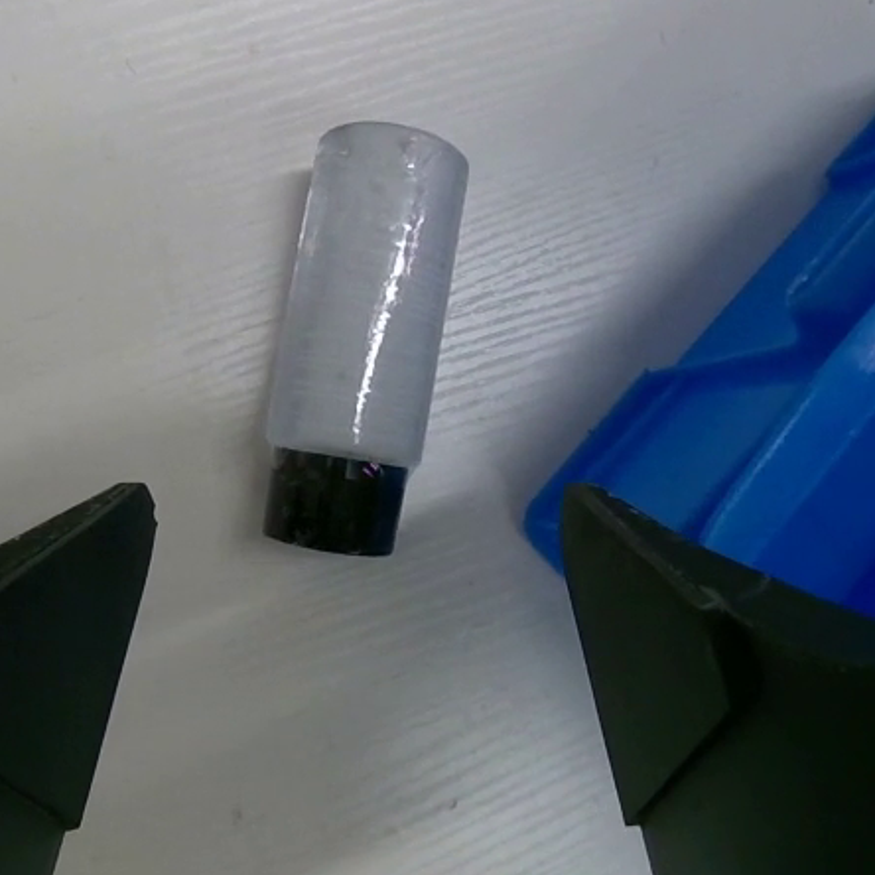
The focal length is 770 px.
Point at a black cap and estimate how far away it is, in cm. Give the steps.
Pixel: (336, 505)
Edges: (269, 495), (398, 514)
Span in the image = √((398 - 269)² + (514 - 495)²) = 130 px
True span ≈ 2.7 cm
Depth = focal length × true span / span in the image = 770 × 2.7 / 130 = 16.0 cm
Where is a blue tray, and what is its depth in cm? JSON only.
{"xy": [848, 365], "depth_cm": 12.0}
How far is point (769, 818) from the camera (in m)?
0.072
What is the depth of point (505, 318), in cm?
19.4
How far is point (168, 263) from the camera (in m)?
0.177
